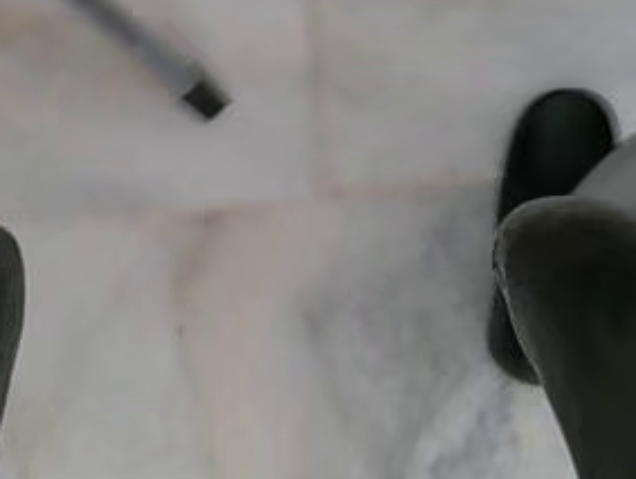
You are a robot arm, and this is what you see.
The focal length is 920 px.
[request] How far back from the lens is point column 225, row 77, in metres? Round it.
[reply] Point column 225, row 77 sits about 0.64 metres away.
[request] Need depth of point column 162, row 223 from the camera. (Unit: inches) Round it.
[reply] 26 inches or so.
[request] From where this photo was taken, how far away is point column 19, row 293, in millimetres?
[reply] It's 98 millimetres away.
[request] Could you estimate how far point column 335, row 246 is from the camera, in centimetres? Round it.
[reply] It's 65 centimetres away.
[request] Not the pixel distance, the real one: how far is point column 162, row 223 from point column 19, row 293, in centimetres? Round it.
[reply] 56 centimetres or so.
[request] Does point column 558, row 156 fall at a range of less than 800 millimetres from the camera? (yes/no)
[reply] yes
